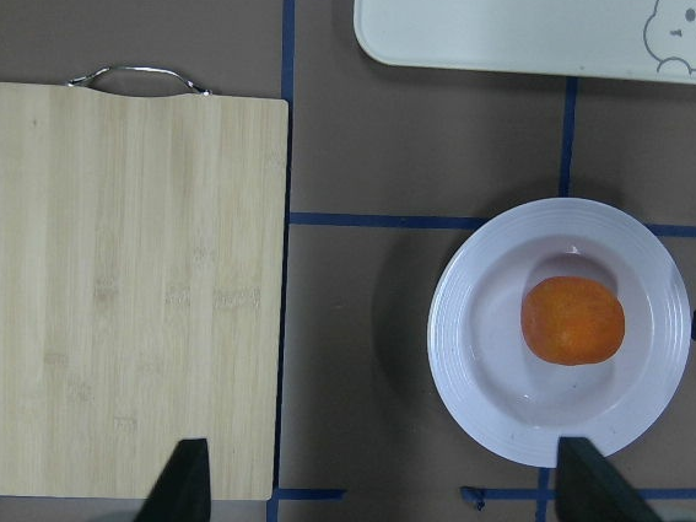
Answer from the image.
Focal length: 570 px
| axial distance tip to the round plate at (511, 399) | 31.8 centimeters. |
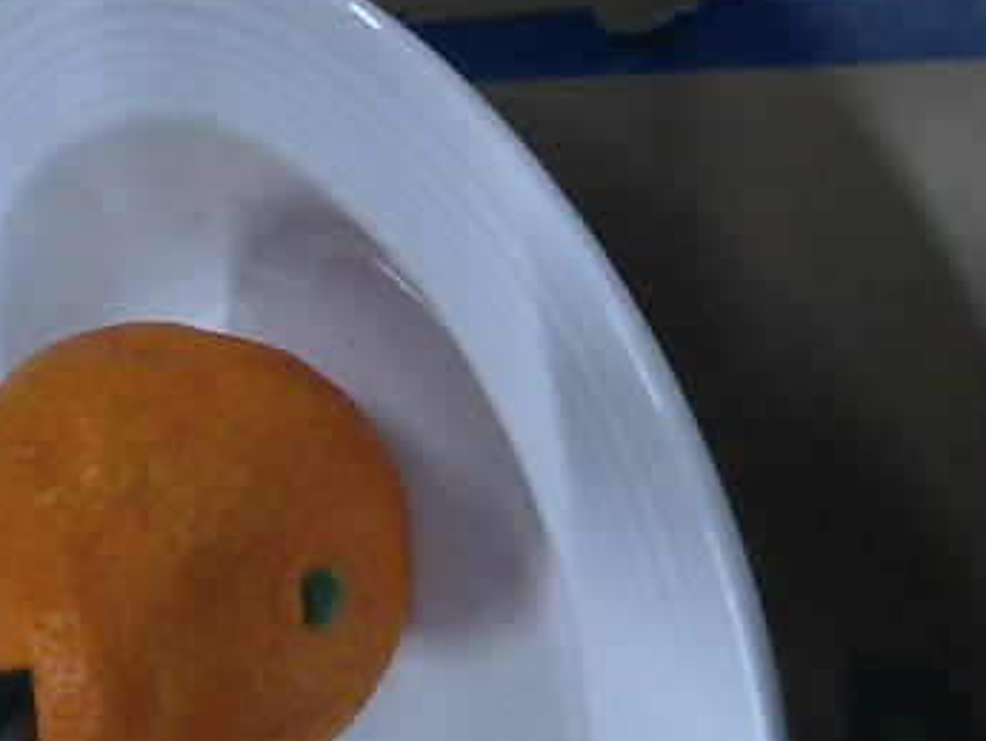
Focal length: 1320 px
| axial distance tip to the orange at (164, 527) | 2.1 centimeters. |
